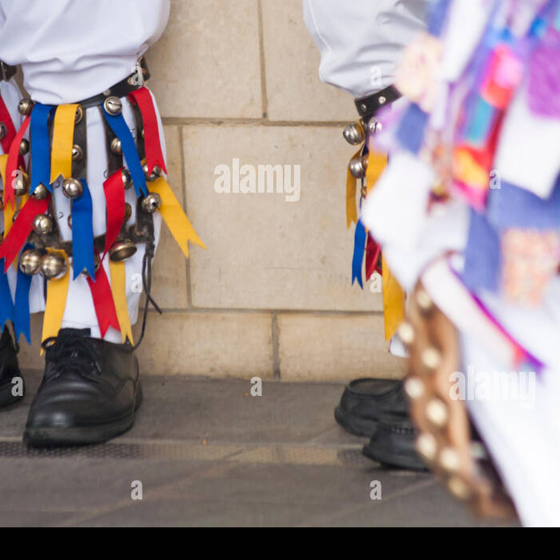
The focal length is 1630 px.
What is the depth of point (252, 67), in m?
2.220
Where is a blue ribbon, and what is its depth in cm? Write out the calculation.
Pixel: (82, 233)
Endpoints: (81, 182), (90, 277)
Apparent size = sqrt((90 - 81)^2 + (277 - 182)^2) = 95 px
Real size ≈ 12.0 cm
Depth = focal length * real size / apparent size = 1630 * 12.0 / 95 = 205.9 cm
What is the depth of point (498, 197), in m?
1.313
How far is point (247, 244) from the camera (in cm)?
223.9
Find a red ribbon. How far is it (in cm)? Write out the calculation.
Pixel: (150, 130)
Endpoints: (140, 88), (161, 171)
Apparent size = sqrt((161 - 140)^2 + (171 - 88)^2) = 86 px
Real size ≈ 11.1 cm
Depth = focal length * real size / apparent size = 1630 * 11.1 / 86 = 210.4 cm
